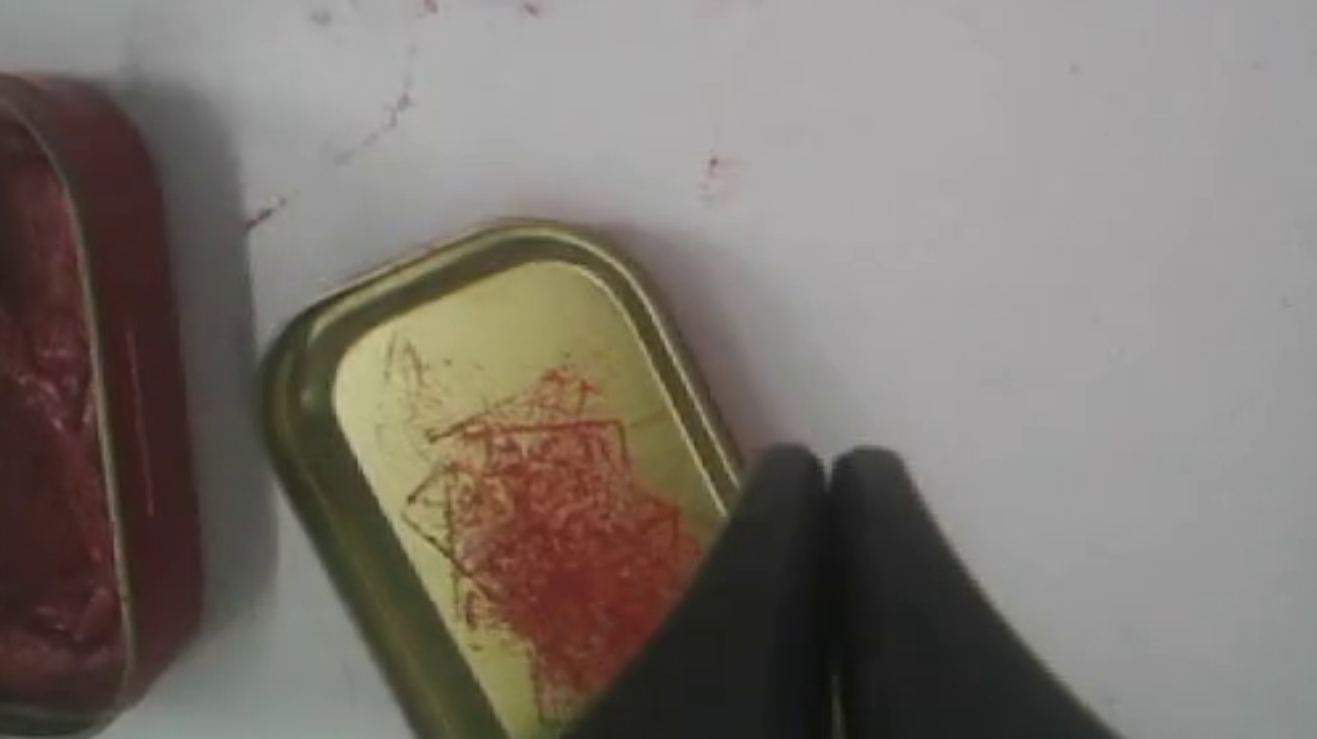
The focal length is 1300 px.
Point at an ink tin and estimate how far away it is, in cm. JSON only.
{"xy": [162, 464], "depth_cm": 25.3}
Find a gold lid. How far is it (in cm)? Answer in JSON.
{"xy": [467, 411], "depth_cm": 24.5}
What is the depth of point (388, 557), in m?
0.254
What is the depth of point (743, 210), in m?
0.232
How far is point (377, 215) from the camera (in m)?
0.242
